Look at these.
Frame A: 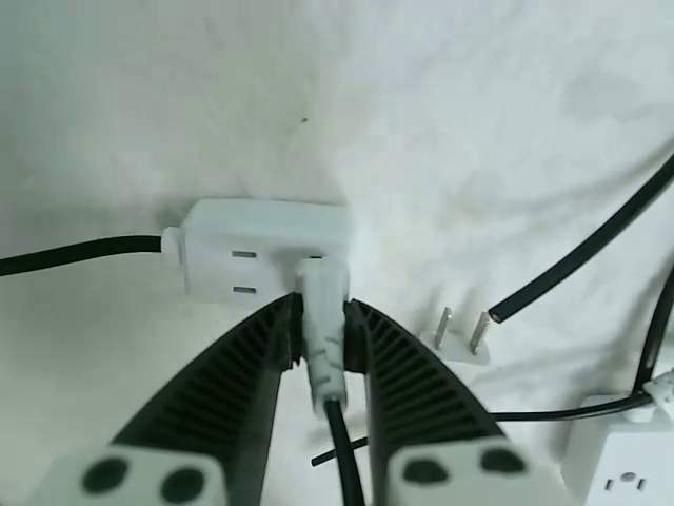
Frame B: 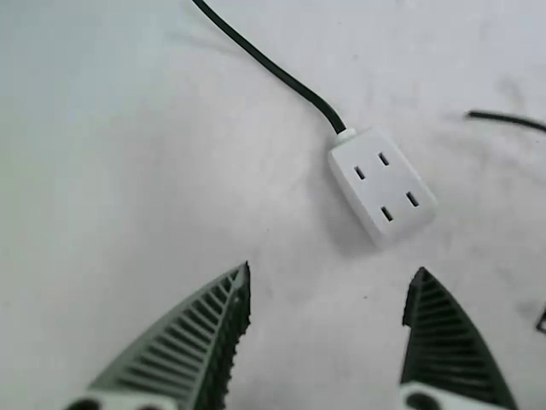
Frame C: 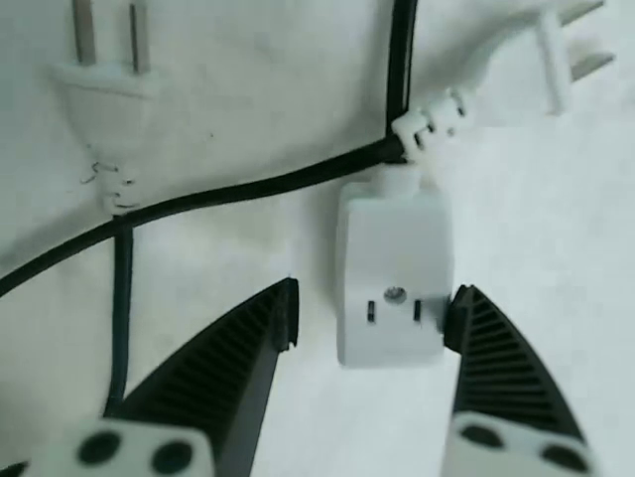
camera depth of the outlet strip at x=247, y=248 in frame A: 14.2 centimetres
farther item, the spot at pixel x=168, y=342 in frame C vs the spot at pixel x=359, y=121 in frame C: The spot at pixel x=168, y=342 in frame C
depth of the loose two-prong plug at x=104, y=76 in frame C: 12.0 centimetres
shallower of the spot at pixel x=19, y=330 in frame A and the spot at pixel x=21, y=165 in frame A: The spot at pixel x=21, y=165 in frame A
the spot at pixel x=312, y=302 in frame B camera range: 17.4 centimetres
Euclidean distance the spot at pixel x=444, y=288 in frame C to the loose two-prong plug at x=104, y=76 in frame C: 10.8 centimetres
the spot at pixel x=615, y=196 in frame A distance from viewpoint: 14.4 centimetres
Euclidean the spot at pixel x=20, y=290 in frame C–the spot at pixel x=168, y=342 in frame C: 5.1 centimetres
